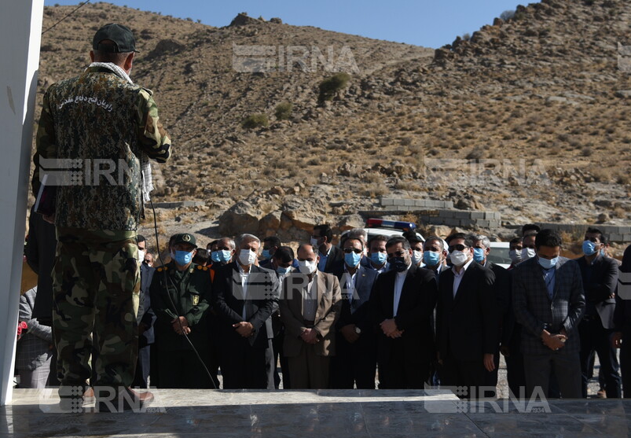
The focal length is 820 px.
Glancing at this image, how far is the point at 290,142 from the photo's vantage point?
158 ft

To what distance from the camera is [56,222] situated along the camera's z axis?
15.4 feet

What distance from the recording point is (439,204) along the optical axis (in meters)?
34.3

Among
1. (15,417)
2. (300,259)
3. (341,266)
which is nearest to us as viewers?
(15,417)

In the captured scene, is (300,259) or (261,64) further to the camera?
(261,64)

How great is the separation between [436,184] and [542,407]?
32.7 metres

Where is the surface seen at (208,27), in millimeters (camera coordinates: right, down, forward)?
(-10210, -18276, 78192)

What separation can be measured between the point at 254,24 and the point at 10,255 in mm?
71481

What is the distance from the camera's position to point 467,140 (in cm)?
4393

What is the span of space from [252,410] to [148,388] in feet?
3.25

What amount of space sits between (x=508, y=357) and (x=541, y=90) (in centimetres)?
4535

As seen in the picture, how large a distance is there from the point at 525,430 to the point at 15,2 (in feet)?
12.7

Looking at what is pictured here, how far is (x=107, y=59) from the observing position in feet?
15.8

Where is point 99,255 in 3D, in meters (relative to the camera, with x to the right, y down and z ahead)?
(-1.26, 0.21, 4.70)

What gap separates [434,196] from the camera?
35.7 metres

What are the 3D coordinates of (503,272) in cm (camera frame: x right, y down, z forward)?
(168, 48, 737)

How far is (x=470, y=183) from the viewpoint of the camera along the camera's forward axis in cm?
3785

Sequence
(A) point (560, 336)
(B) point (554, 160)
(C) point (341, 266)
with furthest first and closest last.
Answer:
(B) point (554, 160) > (C) point (341, 266) > (A) point (560, 336)

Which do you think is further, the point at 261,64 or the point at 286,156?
the point at 261,64

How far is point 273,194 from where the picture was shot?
35.1 metres

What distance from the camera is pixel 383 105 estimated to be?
52.7 metres

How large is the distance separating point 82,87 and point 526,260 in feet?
14.0

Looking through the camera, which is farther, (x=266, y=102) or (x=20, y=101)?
(x=266, y=102)
